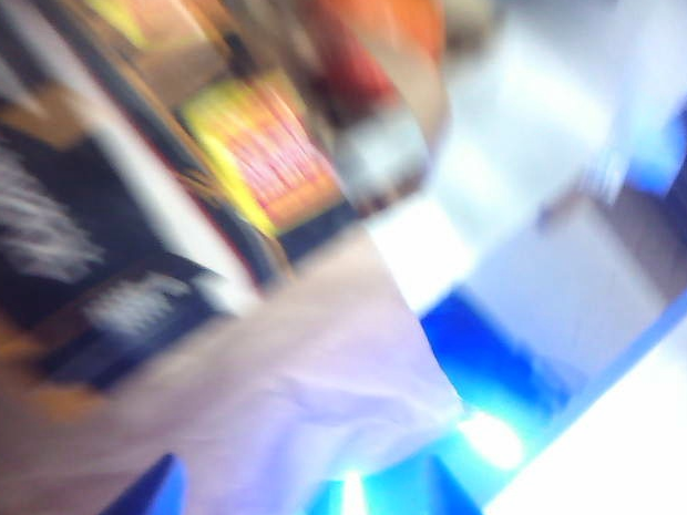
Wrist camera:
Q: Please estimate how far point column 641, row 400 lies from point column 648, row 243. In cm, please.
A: Somewhere around 11.3 cm.
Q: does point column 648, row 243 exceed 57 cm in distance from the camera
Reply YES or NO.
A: NO
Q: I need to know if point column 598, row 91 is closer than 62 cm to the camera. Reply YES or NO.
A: YES
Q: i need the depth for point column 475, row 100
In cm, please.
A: The camera is 34.1 cm from point column 475, row 100.
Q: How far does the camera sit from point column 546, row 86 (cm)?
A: Approximately 34.4 cm.
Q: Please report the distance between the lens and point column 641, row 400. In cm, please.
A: Roughly 36.0 cm from the viewpoint.
